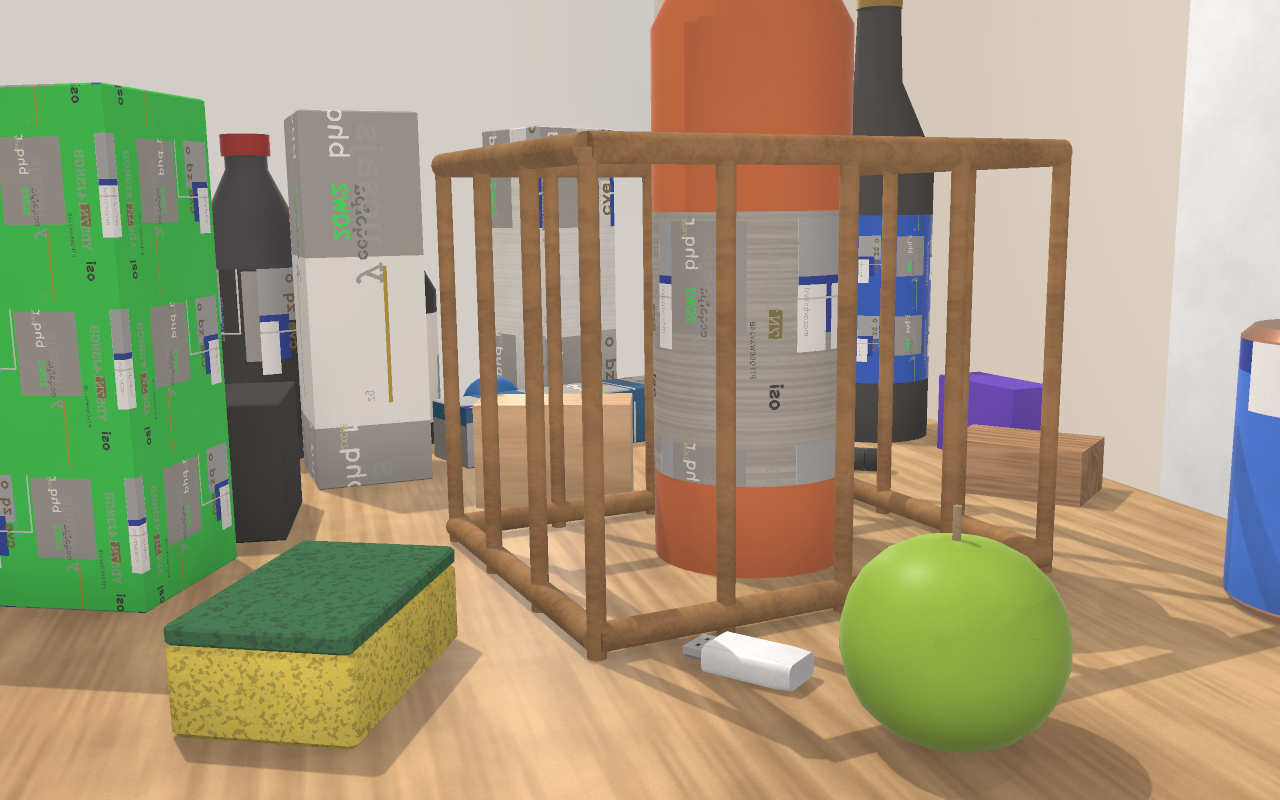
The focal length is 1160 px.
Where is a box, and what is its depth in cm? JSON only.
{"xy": [359, 295], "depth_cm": 65.5}
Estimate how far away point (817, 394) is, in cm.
49.1
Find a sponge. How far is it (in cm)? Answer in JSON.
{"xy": [311, 644], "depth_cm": 33.8}
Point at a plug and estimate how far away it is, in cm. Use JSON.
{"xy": [752, 660], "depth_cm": 38.4}
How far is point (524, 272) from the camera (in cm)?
43.7
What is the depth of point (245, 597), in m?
0.371
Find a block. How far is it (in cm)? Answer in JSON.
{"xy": [1016, 464], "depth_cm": 62.0}
